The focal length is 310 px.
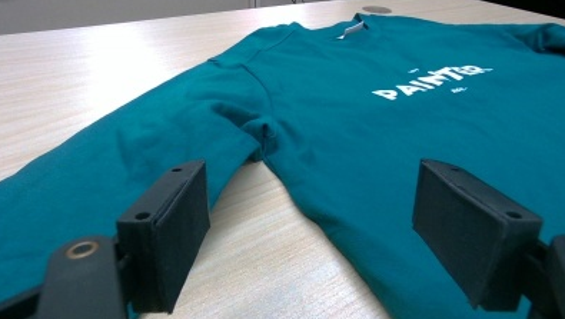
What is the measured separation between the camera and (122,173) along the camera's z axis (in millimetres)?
174

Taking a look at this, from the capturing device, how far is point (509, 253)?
65 millimetres

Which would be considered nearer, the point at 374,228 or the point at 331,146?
the point at 374,228

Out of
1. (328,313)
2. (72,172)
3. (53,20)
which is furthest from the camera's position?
(53,20)

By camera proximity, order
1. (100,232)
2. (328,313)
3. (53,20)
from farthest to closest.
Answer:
(53,20) > (100,232) > (328,313)

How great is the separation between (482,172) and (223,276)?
0.16 m

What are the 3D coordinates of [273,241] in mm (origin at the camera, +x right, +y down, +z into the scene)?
(-4, 39, 148)

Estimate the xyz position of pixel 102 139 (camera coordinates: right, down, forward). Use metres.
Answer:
(-0.113, -0.013, 0.195)

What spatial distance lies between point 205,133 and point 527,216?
142 millimetres

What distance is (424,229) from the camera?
96 mm

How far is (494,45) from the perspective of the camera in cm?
35.7

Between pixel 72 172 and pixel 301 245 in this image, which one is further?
pixel 72 172

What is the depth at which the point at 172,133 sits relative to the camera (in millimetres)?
176

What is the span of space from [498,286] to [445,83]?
24.8 cm

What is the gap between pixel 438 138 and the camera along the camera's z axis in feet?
0.70

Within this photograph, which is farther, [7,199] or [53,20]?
[53,20]

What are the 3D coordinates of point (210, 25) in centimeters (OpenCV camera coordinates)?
(-9.7, -18.2, 41.9)

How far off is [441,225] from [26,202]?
188mm

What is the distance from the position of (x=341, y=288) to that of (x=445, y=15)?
0.53 m

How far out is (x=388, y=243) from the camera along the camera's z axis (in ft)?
0.47

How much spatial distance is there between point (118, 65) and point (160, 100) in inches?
4.66

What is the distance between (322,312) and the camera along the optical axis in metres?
0.12

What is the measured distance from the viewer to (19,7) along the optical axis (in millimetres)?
1218
